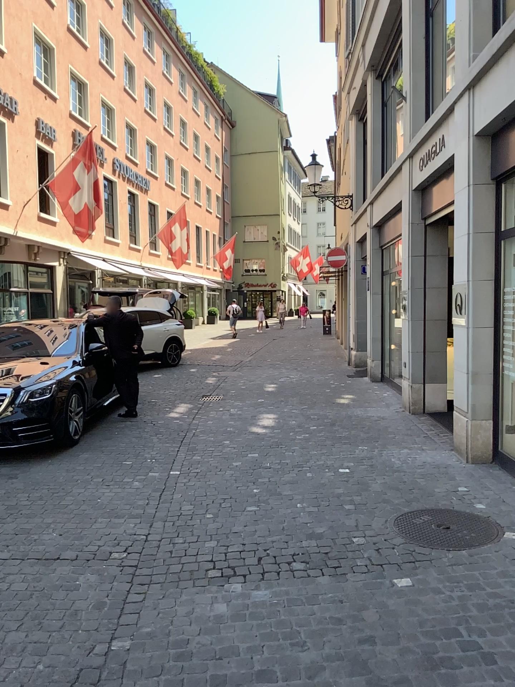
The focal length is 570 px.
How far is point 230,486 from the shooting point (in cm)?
492

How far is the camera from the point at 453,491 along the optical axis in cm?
464

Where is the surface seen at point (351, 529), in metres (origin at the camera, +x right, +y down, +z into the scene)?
(0.65, 1.30, 3.98)

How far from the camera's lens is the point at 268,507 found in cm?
441

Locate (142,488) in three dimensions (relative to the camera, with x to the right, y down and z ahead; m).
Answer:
(-0.99, 1.25, 4.87)

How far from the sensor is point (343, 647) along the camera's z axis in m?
2.63

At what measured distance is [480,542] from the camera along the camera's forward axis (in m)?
3.68

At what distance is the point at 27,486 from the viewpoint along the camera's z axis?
16.1 feet

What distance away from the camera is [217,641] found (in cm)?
271

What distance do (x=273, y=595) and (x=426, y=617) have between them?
79 centimetres

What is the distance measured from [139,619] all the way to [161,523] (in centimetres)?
124

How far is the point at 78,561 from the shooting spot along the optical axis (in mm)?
3568

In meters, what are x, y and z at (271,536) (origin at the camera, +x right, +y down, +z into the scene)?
(0.08, 1.32, 3.88)

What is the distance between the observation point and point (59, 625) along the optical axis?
2.87 metres
